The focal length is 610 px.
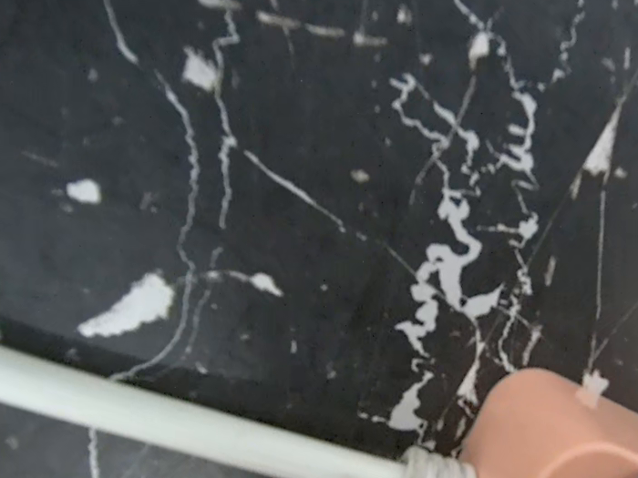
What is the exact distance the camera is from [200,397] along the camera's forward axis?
11.1 centimetres

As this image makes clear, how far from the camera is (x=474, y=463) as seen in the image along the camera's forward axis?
0.327 ft

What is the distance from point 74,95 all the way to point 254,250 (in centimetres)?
3.1

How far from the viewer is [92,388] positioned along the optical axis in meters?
0.109

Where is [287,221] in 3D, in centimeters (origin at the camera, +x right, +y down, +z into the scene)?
(-0.4, -0.2, 10.7)

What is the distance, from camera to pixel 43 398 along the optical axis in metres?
0.109

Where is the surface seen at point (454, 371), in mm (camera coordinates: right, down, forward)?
(24, 22, 108)

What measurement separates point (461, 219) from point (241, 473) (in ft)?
0.188

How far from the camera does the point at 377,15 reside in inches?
4.02

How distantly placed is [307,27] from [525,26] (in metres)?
0.034

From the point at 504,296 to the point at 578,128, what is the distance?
0.098 feet

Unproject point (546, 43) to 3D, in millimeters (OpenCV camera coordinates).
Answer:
(38, -30, 101)

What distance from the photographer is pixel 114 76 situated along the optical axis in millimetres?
106

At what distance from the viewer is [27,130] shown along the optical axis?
107 millimetres

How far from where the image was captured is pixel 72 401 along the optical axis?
0.109 meters

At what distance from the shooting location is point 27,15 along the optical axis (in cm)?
10.5

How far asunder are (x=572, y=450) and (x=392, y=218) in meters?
0.047
